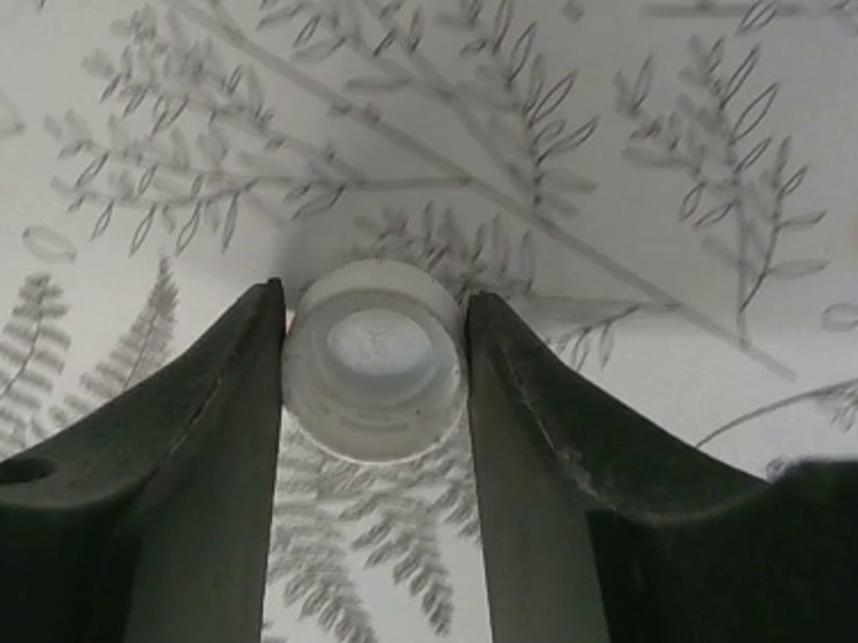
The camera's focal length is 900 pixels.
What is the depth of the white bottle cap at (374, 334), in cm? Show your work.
Actual size ≈ 3.1 cm
Endpoints: (374, 262), (374, 461)
Size in pixels = 461 − 262 = 199 px
Distance from the camera = focal length × actual size ÷ size in pixels = 900 × 3.1 ÷ 199 = 14.0 cm
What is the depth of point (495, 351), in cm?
11.6
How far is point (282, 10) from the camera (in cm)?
13.7
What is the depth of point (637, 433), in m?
0.087
